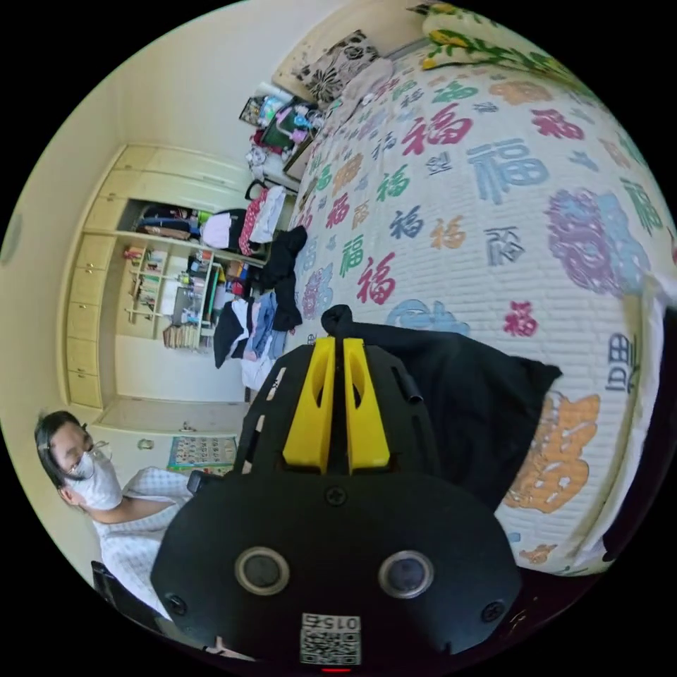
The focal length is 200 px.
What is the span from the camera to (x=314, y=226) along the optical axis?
2.197 ft

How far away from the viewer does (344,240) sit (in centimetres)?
49.7

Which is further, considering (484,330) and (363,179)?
(363,179)

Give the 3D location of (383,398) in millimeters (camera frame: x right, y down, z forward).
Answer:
(20, 23, 78)

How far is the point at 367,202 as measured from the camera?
0.435 m

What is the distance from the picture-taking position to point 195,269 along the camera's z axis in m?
1.906

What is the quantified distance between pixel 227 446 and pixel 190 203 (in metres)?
2.579

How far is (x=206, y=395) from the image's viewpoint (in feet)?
7.607

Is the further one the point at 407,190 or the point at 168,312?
the point at 168,312

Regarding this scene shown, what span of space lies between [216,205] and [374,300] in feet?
7.886

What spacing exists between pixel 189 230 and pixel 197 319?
1.034 m

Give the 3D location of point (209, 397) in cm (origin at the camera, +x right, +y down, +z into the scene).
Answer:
(-172.5, 74.0, 234.6)

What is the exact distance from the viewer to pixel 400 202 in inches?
13.64

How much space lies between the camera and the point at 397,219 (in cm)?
35.1

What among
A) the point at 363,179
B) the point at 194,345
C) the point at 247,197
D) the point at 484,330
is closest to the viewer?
the point at 484,330

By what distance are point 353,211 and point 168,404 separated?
9.510ft

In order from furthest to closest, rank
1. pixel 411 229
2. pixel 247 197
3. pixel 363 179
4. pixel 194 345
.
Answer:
pixel 194 345 > pixel 247 197 > pixel 363 179 > pixel 411 229

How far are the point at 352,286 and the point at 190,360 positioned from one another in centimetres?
262.5

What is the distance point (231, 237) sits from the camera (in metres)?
1.451

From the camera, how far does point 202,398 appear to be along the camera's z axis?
90.17 inches

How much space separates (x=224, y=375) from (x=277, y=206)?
7.177 feet

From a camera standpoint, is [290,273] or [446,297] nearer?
[446,297]

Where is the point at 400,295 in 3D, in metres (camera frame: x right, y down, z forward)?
(0.116, -0.084, 0.336)
